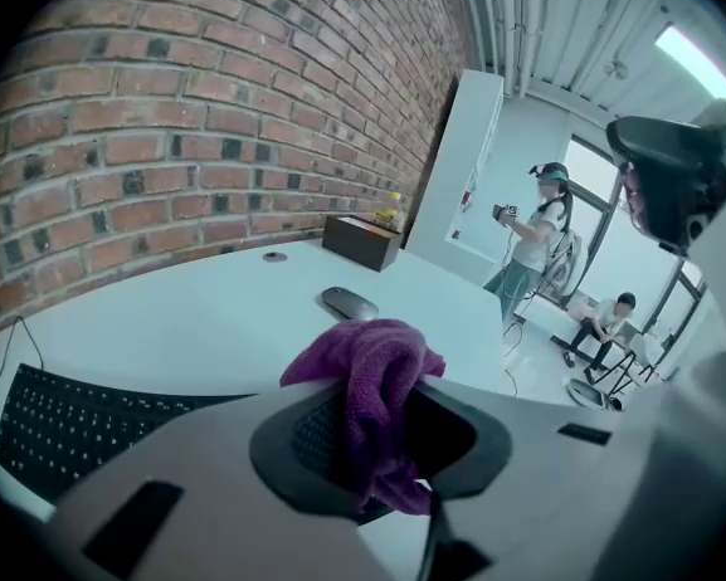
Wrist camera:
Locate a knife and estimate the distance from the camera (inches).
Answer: Not visible
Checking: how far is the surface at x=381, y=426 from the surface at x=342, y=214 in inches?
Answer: 28.2
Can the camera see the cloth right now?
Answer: Yes
